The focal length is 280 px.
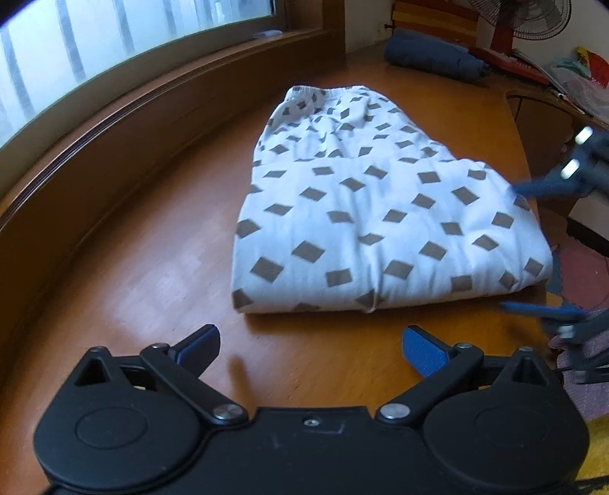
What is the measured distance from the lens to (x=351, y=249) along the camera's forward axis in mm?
158

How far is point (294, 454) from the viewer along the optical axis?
1.81 inches

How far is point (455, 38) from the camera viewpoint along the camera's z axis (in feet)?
2.153

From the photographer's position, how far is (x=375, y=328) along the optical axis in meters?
0.174

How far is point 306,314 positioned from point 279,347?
1.12 inches

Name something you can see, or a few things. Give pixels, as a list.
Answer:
- white patterned garment (365, 213)
- fan (533, 19)
- wooden table (152, 266)

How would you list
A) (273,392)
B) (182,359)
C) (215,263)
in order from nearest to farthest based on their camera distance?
1. (182,359)
2. (273,392)
3. (215,263)

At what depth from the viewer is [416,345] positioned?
0.390 feet

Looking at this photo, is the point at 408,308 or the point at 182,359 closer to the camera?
the point at 182,359

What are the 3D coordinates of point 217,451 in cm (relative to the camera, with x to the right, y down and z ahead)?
(-1.9, 3.9, 4.5)

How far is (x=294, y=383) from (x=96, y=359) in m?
0.114

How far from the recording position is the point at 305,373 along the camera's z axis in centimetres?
16.0

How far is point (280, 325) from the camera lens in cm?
18.1

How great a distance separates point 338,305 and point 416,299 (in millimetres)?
47

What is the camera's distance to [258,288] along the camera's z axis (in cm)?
15.6

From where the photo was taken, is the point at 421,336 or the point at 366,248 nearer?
the point at 421,336

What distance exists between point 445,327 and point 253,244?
0.133 m

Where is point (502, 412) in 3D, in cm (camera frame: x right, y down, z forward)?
(4.7, 3.7, 4.9)
